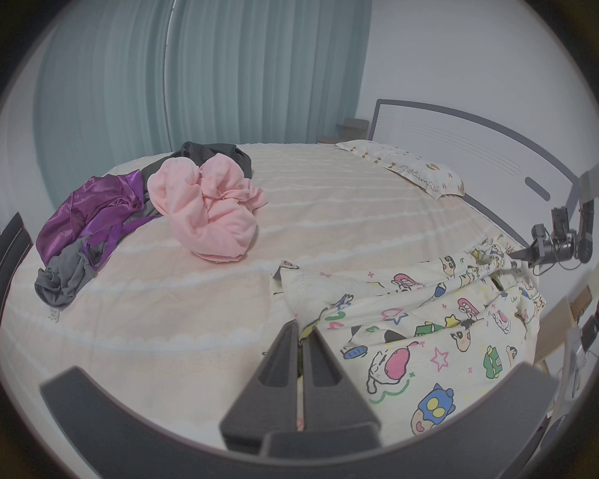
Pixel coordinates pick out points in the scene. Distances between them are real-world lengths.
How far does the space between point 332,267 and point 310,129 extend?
5.026 ft

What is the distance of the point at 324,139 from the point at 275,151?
2.924 feet

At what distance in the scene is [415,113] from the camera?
74.1cm

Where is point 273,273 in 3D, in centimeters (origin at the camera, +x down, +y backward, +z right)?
(3.9, -18.7, -3.0)

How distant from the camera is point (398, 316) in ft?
0.455

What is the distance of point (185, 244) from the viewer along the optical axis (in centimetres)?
16.5

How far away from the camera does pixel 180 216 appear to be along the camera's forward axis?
14.7cm

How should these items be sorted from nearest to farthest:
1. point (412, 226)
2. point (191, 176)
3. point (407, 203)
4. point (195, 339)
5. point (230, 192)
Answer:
1. point (195, 339)
2. point (191, 176)
3. point (230, 192)
4. point (412, 226)
5. point (407, 203)

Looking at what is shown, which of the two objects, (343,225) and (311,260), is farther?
(343,225)

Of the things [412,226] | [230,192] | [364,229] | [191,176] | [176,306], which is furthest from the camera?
[412,226]

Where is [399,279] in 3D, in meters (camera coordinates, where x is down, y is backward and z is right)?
(0.050, -0.179, 0.126)

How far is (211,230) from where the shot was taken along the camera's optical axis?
6.64 inches

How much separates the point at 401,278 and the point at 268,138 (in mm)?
1415

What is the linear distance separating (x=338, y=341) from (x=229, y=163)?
0.798 ft

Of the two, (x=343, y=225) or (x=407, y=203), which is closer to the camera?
(x=343, y=225)

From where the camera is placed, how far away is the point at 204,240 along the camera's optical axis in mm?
160

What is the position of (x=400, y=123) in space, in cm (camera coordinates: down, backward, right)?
(-81.9, -86.5, 71.5)

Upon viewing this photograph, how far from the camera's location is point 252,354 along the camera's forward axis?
11.8cm

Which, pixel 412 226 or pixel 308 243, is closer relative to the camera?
pixel 308 243

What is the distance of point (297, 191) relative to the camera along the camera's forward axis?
0.374 meters

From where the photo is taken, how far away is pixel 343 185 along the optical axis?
0.437 meters

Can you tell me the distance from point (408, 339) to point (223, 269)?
21.0 centimetres

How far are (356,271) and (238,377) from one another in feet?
0.570
